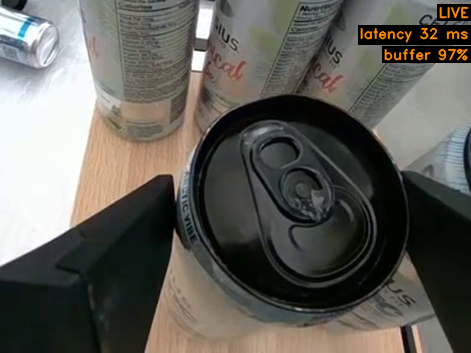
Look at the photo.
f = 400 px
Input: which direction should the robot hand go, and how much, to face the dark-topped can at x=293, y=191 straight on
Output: Right: 0.2 cm; up: 0.6 cm.
